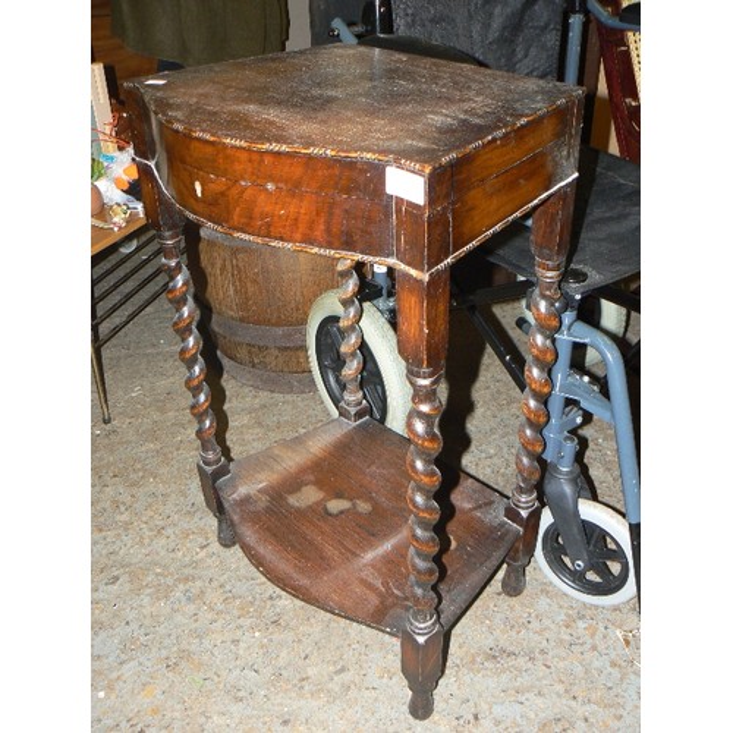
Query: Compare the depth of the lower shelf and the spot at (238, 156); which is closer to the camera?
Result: spot at (238, 156)
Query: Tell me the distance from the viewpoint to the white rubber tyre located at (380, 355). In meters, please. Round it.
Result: 2.0
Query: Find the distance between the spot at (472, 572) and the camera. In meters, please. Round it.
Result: 1.6
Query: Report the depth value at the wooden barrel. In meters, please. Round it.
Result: 2.1
